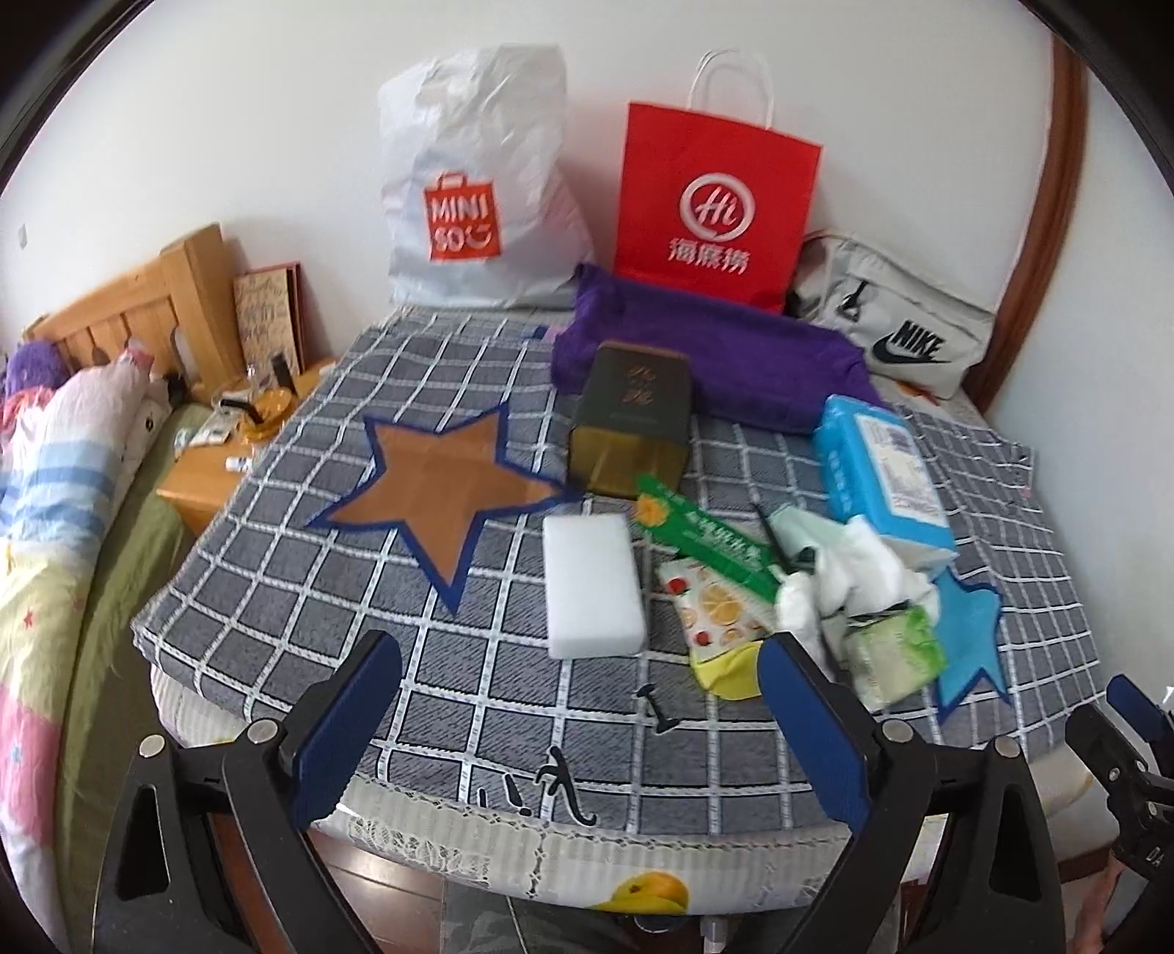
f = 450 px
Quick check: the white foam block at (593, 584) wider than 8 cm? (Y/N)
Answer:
N.
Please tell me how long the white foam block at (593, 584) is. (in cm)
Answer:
8.1 cm, roughly.
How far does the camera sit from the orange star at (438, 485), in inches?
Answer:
That's 12.5 in.
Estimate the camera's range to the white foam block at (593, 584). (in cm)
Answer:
The camera is 23.8 cm from the white foam block at (593, 584).
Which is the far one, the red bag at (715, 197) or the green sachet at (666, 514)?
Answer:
The red bag is deeper.
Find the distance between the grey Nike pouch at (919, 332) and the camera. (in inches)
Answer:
17.7 in.
